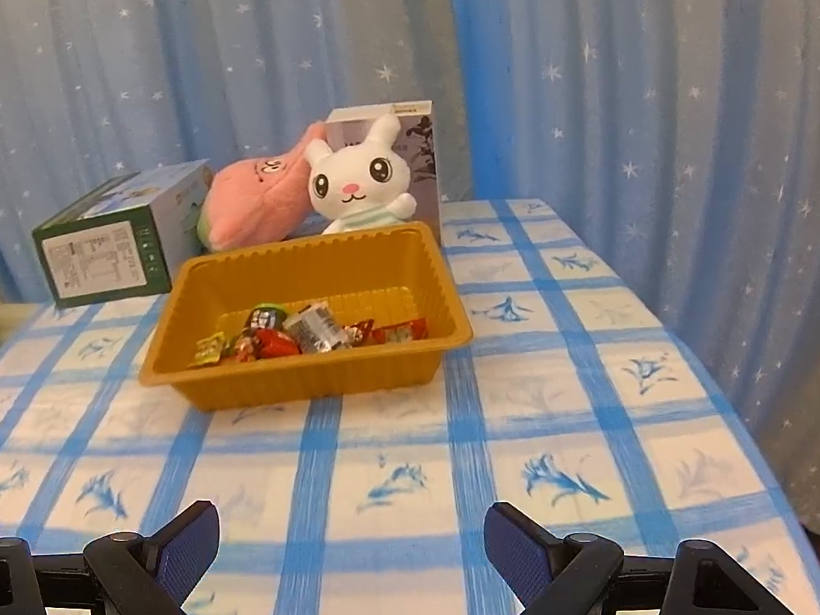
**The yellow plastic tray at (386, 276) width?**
Looks like 273 millimeters.

